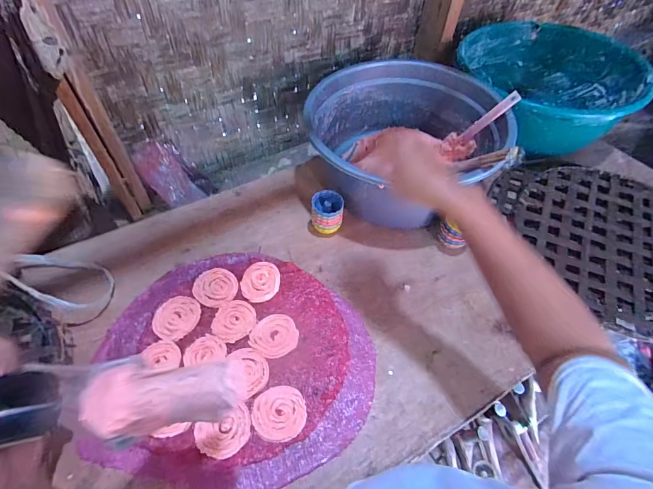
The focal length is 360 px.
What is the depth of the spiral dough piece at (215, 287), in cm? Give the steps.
Edge pixels: (192, 287), (238, 287)
True size ≈ 8.5 cm
Size in pixels = 238 - 192 = 46 px
Distance = focal length · true size / size in pixels = 360 · 8.5 / 46 = 66.5 cm
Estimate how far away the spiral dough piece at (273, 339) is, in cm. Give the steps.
Edge pixels: (248, 336), (299, 336)
True size ≈ 8.5 cm
Size in pixels = 299 - 248 = 51 px
Distance = focal length · true size / size in pixels = 360 · 8.5 / 51 = 60.0 cm
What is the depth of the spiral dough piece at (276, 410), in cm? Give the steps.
Edge pixels: (279, 386), (279, 442)
True size ≈ 8.3 cm
Size in pixels = 442 - 386 = 56 px
Distance = focal length · true size / size in pixels = 360 · 8.3 / 56 = 53.4 cm
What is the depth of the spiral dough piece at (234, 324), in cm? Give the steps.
Edge pixels: (247, 302), (221, 339)
True size ≈ 7.9 cm
Size in pixels = √((247 - 221)² + (339 - 302)²) = 45 px
Distance = focal length · true size / size in pixels = 360 · 7.9 / 45 = 63.2 cm
